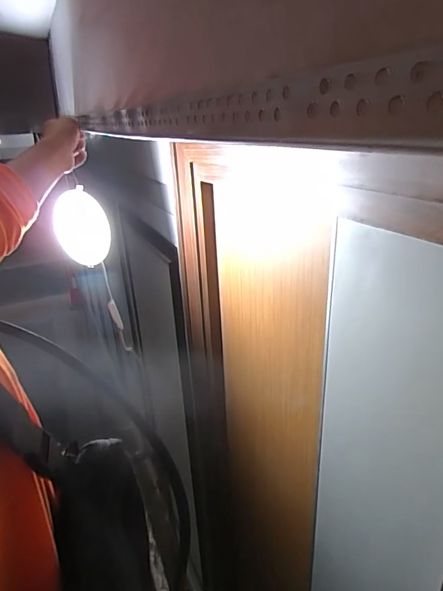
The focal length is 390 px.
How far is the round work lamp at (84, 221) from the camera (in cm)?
105.3
